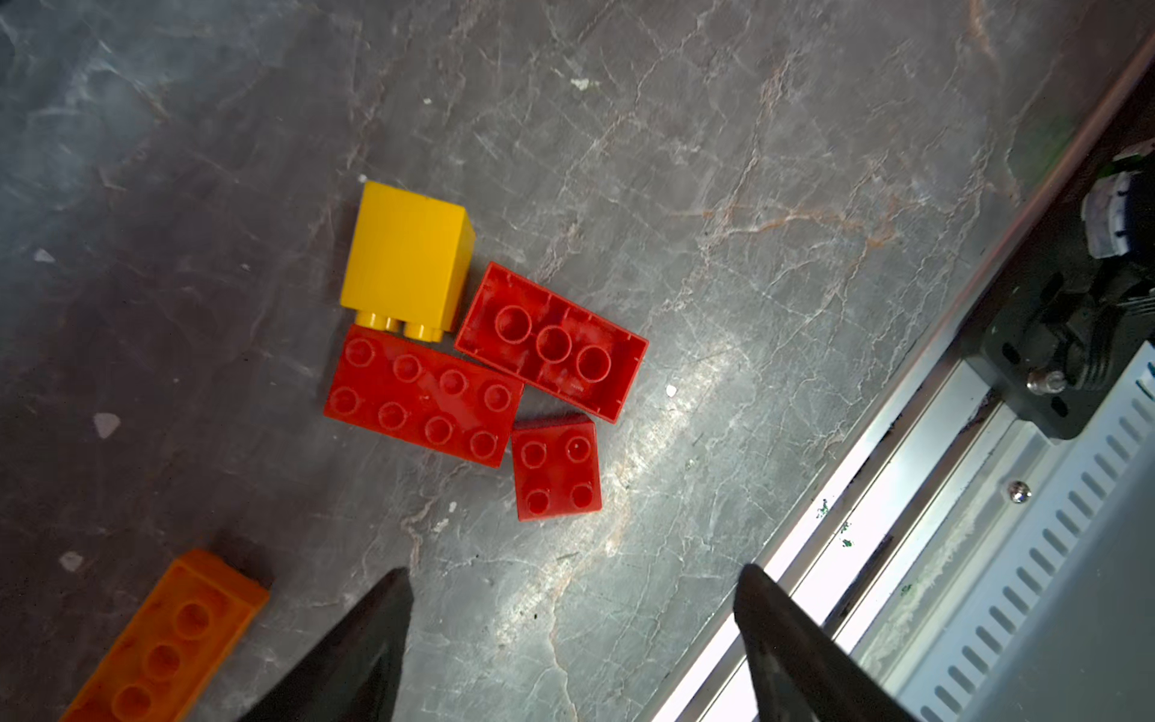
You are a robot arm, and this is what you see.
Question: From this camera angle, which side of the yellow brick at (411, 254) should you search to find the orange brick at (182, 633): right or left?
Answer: left

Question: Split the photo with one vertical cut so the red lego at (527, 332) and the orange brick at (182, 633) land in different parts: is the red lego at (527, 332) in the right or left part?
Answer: right

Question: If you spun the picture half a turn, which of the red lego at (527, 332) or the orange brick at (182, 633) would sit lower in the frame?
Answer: the red lego

